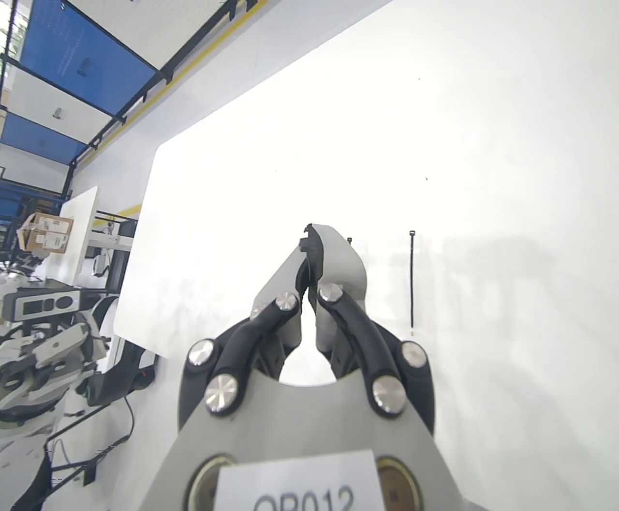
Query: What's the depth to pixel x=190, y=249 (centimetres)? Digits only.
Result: 48.1
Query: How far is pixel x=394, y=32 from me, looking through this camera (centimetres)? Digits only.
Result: 30.7
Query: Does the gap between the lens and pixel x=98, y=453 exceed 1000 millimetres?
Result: Yes.
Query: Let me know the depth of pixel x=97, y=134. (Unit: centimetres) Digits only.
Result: 340.9
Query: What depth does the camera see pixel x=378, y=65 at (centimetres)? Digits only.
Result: 31.2
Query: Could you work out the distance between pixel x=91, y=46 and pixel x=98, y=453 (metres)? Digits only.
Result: 3.916
